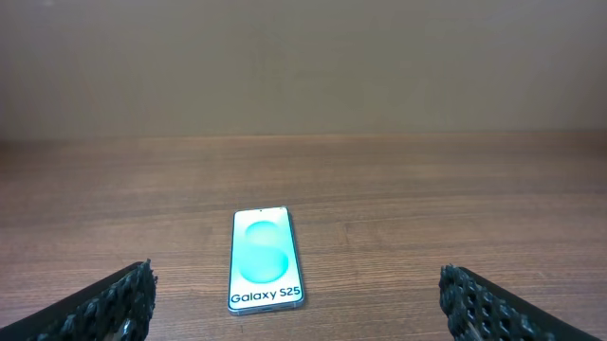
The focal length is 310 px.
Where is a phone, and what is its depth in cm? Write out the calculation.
Pixel: (266, 288)
Edge pixels: (230, 264), (297, 255)
Size in the image = √((297 − 230)² + (264 − 255)²) = 68 px
Actual size ≈ 6.9 cm
Depth = focal length × actual size / size in the image = 310 × 6.9 / 68 = 31.5 cm
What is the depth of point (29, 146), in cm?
56.7
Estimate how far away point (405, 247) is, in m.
0.348
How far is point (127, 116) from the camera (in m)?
0.585
